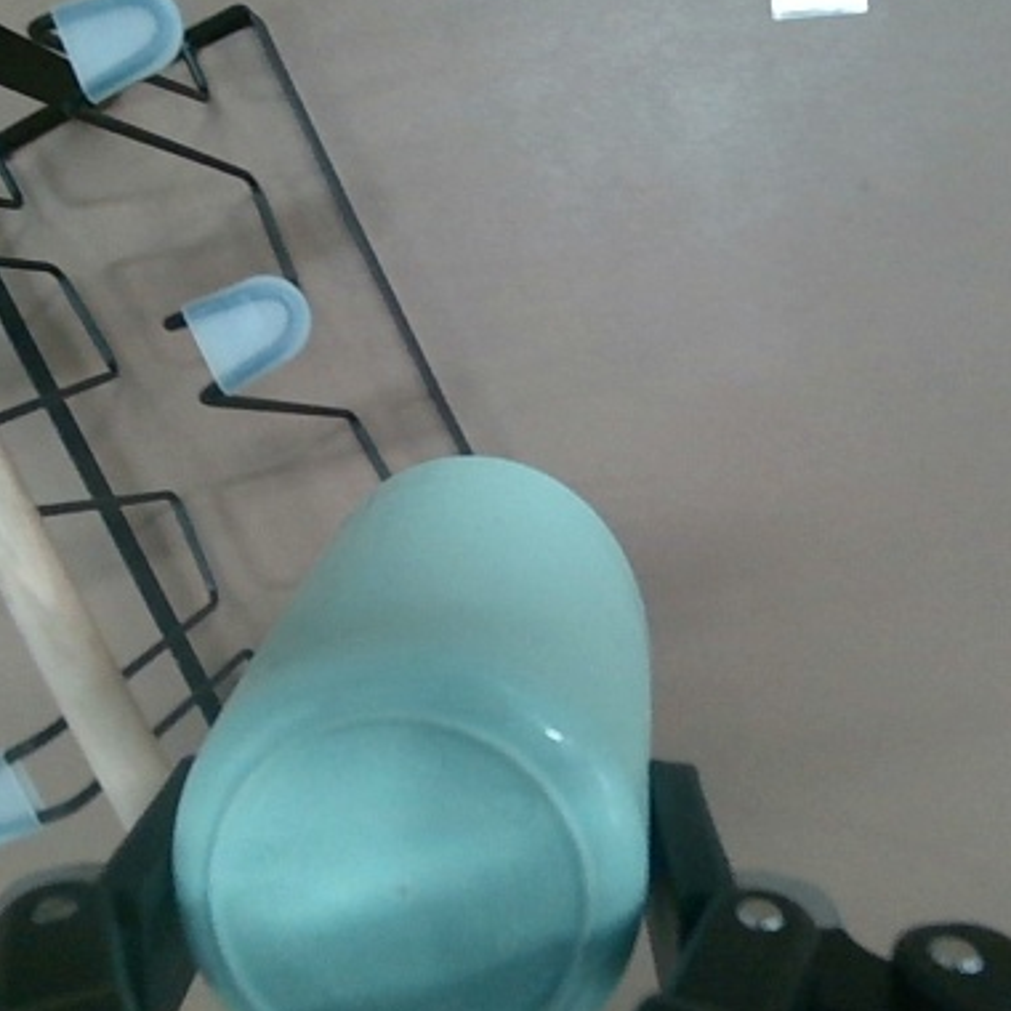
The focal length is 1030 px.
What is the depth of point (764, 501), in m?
0.366
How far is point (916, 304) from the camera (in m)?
0.354
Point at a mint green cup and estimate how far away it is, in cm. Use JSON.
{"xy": [413, 823], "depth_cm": 11.6}
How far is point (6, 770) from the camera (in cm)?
23.5
